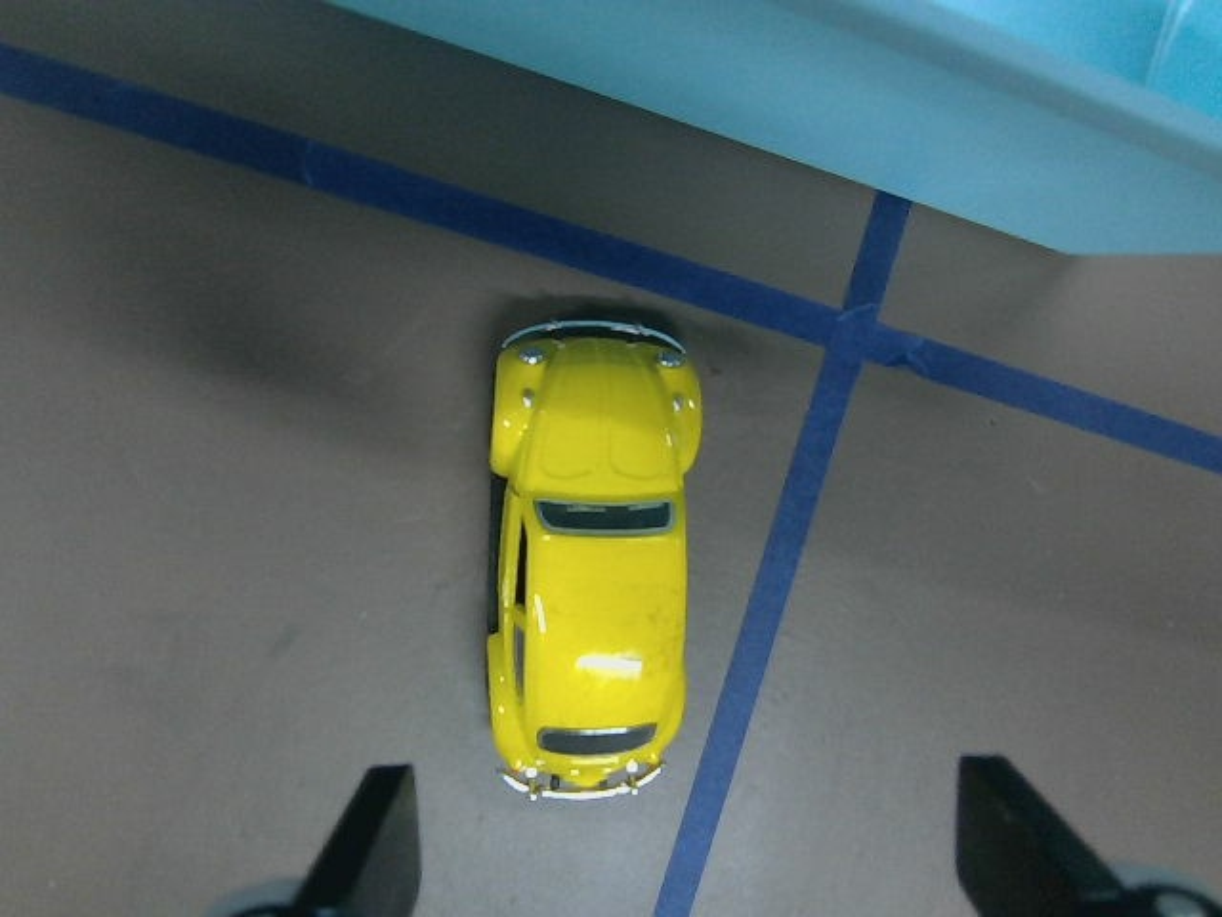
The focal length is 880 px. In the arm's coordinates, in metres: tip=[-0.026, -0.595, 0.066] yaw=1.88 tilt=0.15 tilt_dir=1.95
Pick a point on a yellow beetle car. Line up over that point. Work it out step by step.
Yellow beetle car: at (596, 402)
Spot straight below the gripper: (649, 716)
Offset right in the picture ≈ -0.009 m
Offset up in the picture ≈ 0.069 m
Picture right, in the arm's axes = (cos(yaw), sin(yaw)) = (cos(1.88), sin(1.88)) = (-0.304, 0.953)
Picture up, in the arm's axes = (-sin(yaw), cos(yaw)) = (-0.953, -0.304)
Move = offset right × picture right + offset up × picture up = -0.009 × (-0.304, 0.953) + 0.069 × (-0.953, -0.304) = (-0.063, -0.030) m
New position = tip + move = (-0.026, -0.595) + (-0.063, -0.030) = (-0.089, -0.625) m
Distance to move = √((-0.063)² + (-0.030)²) = 0.070 m
Lined up already (within 0.02 m)? 0.070 ≥ 0.02, so no
